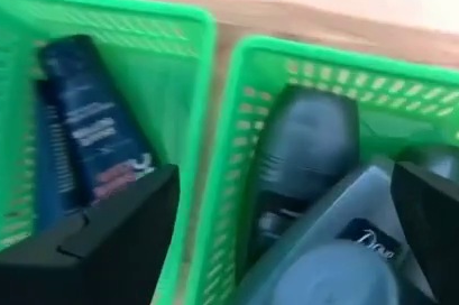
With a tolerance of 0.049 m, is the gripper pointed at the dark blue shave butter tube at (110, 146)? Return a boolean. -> False
